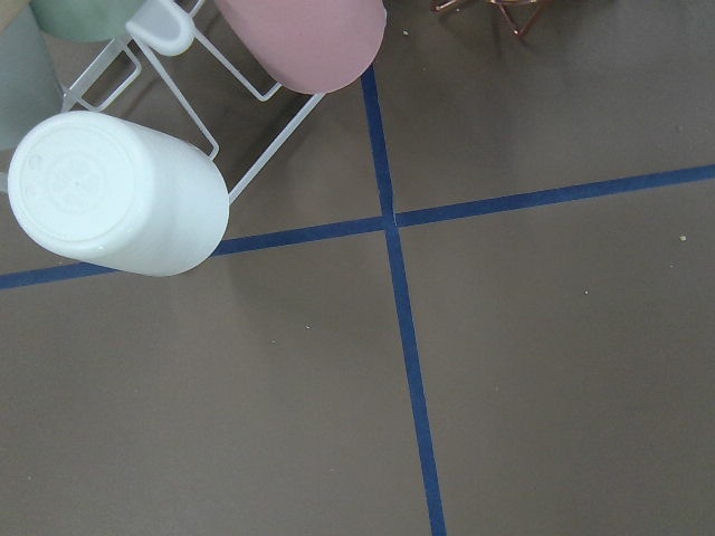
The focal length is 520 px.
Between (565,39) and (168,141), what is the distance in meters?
0.27

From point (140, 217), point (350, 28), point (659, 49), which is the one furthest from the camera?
point (659, 49)

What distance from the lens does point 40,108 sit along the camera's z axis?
264 mm

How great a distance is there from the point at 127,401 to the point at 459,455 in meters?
0.23

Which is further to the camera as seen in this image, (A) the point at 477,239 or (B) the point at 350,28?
(A) the point at 477,239

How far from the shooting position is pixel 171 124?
352 millimetres

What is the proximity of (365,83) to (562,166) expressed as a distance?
143 millimetres

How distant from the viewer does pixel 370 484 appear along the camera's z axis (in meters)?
0.35

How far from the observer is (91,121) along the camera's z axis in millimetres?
194

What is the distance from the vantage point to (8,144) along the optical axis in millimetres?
262

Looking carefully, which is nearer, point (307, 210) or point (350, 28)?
point (350, 28)

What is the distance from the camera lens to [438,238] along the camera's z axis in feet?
1.15

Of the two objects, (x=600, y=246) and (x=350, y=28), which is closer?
(x=350, y=28)

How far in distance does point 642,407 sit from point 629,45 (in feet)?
0.80

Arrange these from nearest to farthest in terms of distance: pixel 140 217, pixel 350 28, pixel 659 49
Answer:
pixel 140 217 < pixel 350 28 < pixel 659 49

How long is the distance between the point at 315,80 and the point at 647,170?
22.9 centimetres

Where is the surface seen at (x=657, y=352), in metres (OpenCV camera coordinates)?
(0.201, 0.055, 0.348)

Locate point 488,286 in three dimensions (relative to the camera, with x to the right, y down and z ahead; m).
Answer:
(0.088, 0.010, 0.349)

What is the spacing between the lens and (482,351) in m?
0.35

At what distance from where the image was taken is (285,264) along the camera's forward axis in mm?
352

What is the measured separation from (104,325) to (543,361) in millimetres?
298

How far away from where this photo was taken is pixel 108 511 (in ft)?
1.16

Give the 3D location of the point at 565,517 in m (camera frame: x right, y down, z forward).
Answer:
(0.140, 0.166, 0.350)
